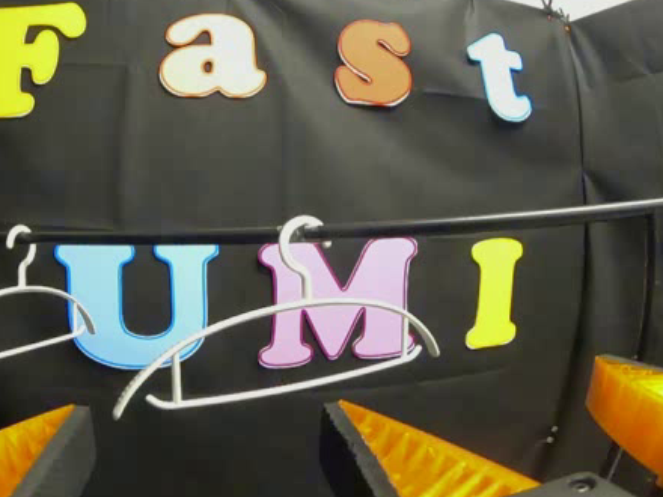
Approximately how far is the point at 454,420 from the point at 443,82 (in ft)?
3.01

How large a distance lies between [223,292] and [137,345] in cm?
21.3

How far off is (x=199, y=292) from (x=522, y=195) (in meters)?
0.80

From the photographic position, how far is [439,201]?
1.08 metres

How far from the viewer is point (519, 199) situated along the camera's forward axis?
3.687 ft

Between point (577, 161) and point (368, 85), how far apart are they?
23.40 inches

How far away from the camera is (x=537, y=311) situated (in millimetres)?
1149

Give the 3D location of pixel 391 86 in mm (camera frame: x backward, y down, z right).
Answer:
(-1075, -422, 156)

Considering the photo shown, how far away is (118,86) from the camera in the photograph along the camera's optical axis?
895 millimetres

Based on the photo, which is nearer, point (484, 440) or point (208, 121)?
point (208, 121)

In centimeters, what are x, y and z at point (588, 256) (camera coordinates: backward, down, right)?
(-118.8, 5.0, 71.3)

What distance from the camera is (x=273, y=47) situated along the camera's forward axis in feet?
3.31

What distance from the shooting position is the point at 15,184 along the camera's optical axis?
820mm

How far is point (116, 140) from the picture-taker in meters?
0.89

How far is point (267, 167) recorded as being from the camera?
3.238 feet

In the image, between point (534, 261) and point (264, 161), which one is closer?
point (264, 161)

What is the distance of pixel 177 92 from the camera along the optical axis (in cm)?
93.7

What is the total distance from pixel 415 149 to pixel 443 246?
0.26 m

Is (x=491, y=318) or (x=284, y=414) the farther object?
(x=491, y=318)

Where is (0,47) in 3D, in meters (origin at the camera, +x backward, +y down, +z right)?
(-0.796, -0.505, -0.720)

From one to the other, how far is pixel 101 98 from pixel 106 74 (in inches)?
2.63
